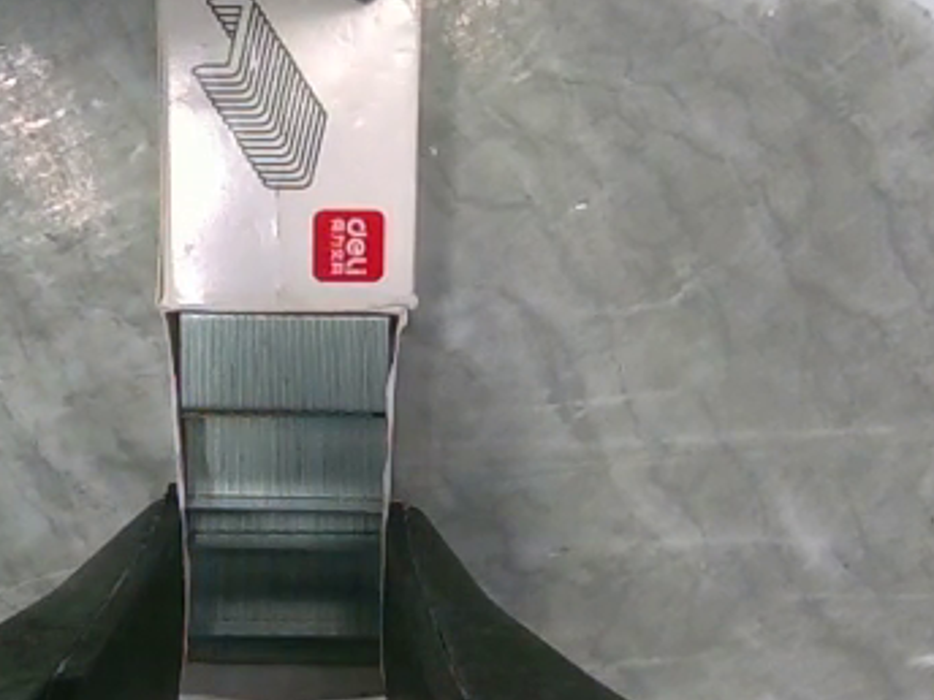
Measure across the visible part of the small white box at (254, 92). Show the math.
Physical size ≈ 2.9 cm
Edge pixels: (166, 92), (416, 92)
Size in the image = 416 - 166 = 250 px
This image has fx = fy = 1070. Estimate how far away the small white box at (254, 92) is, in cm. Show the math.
Distance = focal length · physical size / size in the image = 1070 · 2.9 / 250 = 12.4 cm
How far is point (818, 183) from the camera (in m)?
0.139
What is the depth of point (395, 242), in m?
0.128
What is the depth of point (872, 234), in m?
0.140
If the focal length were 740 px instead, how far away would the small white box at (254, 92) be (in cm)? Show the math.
Distance = focal length · physical size / size in the image = 740 · 2.9 / 250 = 8.6 cm
